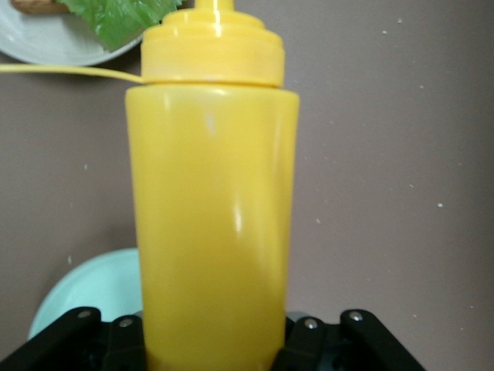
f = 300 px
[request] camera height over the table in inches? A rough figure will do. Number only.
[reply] 11
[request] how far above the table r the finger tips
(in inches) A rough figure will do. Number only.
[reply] 5
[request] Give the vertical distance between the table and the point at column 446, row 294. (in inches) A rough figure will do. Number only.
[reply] 0
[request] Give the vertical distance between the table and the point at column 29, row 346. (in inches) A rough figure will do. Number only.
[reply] 8
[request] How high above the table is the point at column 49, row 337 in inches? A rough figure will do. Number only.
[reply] 8
